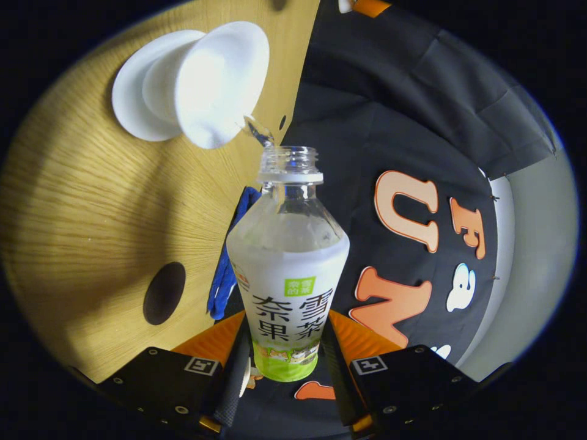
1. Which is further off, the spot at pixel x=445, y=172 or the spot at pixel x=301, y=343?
The spot at pixel x=445, y=172 is the farther one.
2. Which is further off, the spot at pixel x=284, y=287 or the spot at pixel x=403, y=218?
The spot at pixel x=403, y=218 is the farther one.
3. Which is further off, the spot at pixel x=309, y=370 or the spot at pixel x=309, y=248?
The spot at pixel x=309, y=370 is the farther one.
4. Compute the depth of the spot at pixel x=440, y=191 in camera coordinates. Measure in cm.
Around 58.2 centimeters.
